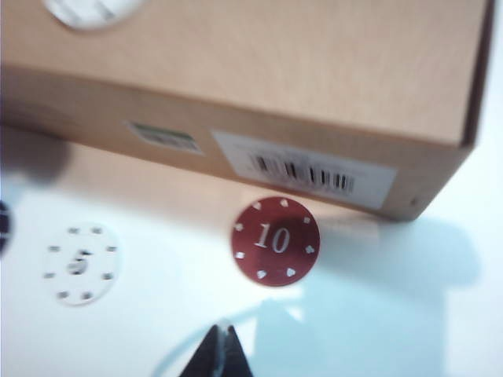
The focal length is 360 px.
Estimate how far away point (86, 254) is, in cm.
16.8
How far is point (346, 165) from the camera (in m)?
0.111
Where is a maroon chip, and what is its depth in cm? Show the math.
Location: (275, 232)
Edges: (231, 241), (319, 241)
Apparent size = 319 − 231 = 88 px
True size ≈ 3.8 cm
Depth = focal length × true size ÷ apparent size = 360 × 3.8 ÷ 88 = 15.5 cm
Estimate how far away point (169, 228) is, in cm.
16.5
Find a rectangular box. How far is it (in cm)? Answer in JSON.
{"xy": [343, 102], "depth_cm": 9.2}
